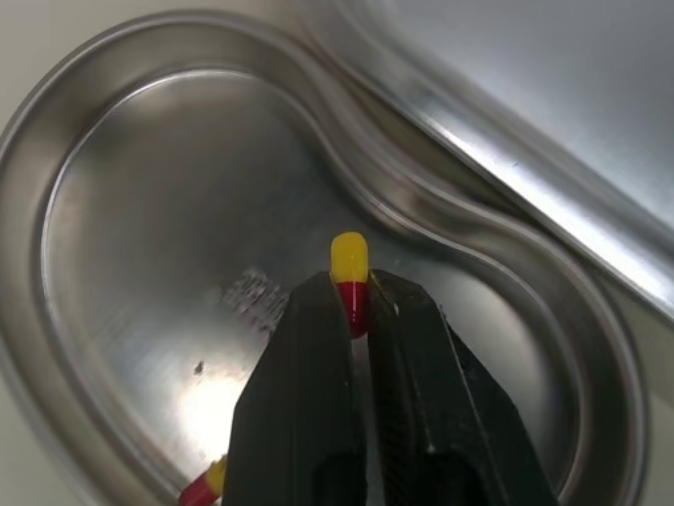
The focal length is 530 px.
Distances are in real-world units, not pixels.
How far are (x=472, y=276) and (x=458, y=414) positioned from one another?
79 mm

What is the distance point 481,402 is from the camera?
0.065 metres

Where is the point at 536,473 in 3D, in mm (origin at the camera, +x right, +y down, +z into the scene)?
(22, 24, 59)

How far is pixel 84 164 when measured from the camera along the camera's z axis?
15.8 cm

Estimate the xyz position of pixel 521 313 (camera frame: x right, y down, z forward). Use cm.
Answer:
(4.6, 1.5, 13.3)

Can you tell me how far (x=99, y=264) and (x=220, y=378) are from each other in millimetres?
53

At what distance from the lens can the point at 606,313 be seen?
115 millimetres

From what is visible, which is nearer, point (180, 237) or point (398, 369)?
point (398, 369)

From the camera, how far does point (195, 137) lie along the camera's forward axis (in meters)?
0.157

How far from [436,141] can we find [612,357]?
0.064 m

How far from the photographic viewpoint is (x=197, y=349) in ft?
0.480

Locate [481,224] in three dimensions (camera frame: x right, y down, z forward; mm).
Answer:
(35, -7, 129)

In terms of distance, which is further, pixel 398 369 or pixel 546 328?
pixel 546 328

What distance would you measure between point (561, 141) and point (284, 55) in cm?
8.0

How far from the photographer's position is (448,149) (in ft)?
0.419

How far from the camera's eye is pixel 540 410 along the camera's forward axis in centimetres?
12.8

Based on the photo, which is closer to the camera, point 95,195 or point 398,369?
point 398,369

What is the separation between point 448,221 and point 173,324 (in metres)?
0.082

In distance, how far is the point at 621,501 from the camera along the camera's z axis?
4.27 inches

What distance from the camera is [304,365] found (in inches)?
2.68

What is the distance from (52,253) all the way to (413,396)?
129 mm
